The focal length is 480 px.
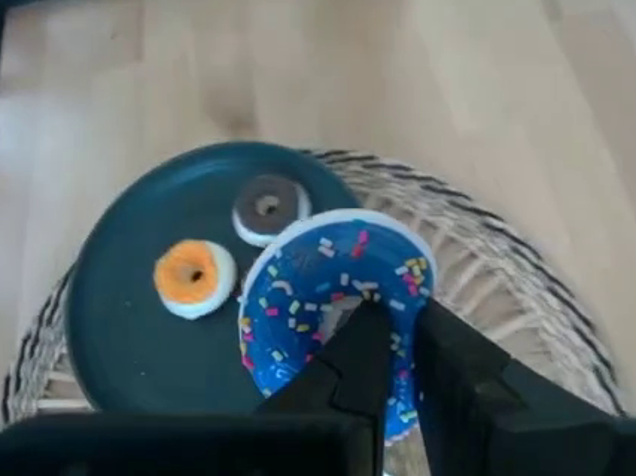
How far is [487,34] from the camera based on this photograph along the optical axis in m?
0.368

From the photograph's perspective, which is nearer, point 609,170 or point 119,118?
point 609,170

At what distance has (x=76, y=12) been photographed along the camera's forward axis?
463mm

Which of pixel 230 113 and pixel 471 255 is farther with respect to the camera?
pixel 230 113

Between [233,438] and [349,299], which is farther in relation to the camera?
[349,299]

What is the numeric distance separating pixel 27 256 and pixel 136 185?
4.28 inches

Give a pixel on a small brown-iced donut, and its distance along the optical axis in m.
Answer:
(267, 207), 0.312 m

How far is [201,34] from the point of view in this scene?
16.63 inches

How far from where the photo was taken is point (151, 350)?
1.005 ft

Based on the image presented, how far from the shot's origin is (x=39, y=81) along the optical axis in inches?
17.15

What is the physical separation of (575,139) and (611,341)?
0.139 meters

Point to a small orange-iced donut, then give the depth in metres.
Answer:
(194,274), 0.300 metres

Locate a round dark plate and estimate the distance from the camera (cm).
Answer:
[116, 304], 31.7 cm

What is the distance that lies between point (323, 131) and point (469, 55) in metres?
0.127

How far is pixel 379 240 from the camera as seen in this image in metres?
0.100

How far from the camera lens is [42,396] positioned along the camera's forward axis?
315 mm

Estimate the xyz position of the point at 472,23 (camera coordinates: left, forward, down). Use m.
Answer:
(-0.123, 0.375, -0.170)

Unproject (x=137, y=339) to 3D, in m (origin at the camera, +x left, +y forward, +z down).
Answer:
(0.113, 0.310, 0.064)

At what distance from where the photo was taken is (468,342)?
3.16 inches

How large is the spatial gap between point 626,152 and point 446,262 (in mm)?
145
